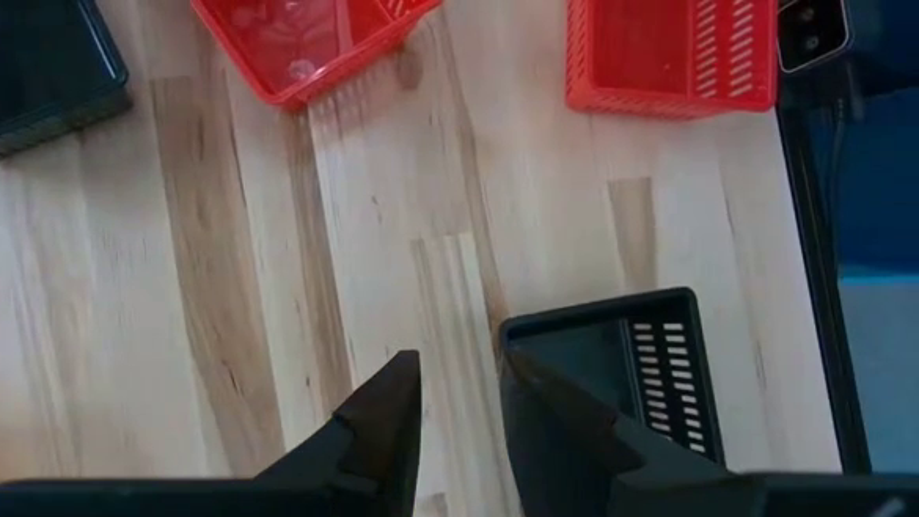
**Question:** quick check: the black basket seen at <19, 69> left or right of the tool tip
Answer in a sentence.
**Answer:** I'm going with left.

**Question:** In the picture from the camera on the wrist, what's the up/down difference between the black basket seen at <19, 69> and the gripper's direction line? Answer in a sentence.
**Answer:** I'd say 7.4 cm up.

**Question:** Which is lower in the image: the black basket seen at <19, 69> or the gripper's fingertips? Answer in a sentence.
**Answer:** The gripper's fingertips are lower in the image.

